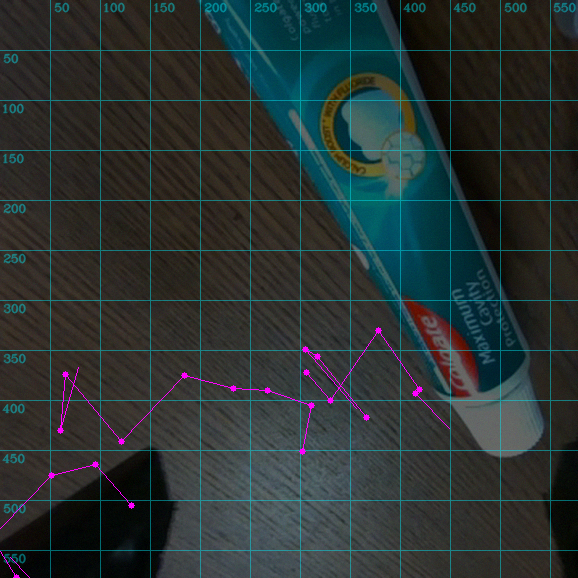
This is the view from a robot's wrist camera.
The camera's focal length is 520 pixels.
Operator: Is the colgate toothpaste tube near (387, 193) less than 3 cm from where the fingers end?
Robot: Nope.
